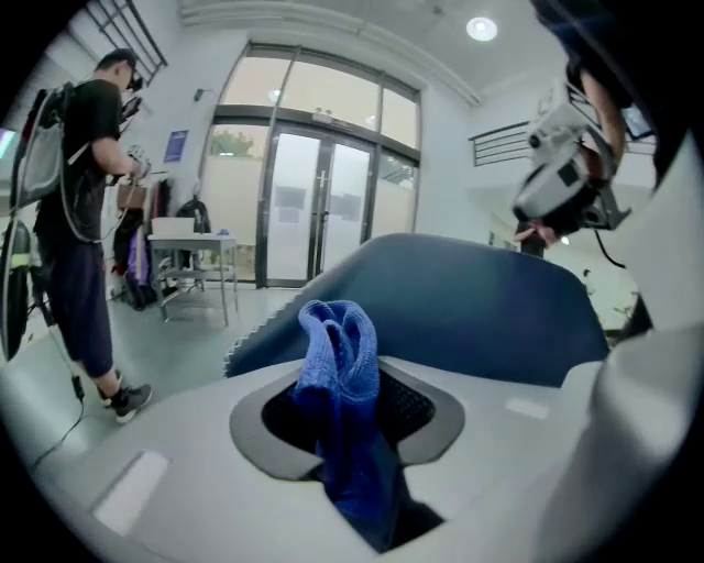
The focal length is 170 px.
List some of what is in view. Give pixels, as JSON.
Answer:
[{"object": "blue cloth", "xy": [337, 337]}]

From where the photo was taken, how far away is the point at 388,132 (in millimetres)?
2414

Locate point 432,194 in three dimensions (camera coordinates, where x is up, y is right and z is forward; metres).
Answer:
(1.503, 1.464, 2.539)

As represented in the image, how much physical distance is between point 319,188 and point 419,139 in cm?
239.0

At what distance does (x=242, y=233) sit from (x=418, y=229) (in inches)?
114.54

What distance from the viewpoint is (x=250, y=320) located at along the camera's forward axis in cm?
143.0

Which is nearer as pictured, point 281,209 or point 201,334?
point 201,334

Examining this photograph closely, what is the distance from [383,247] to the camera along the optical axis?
165 mm

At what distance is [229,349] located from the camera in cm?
100.3

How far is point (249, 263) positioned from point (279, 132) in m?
2.021

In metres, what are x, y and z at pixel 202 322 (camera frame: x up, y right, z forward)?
(-0.395, -1.335, 1.202)

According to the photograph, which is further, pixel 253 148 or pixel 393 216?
pixel 393 216

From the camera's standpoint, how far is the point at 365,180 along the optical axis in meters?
2.508

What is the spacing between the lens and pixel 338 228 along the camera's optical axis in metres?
2.534

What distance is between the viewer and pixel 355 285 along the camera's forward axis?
16.3 centimetres

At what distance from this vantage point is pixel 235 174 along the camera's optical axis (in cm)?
184.2

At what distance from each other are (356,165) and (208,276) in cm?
257.6

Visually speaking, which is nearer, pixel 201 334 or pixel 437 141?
pixel 201 334
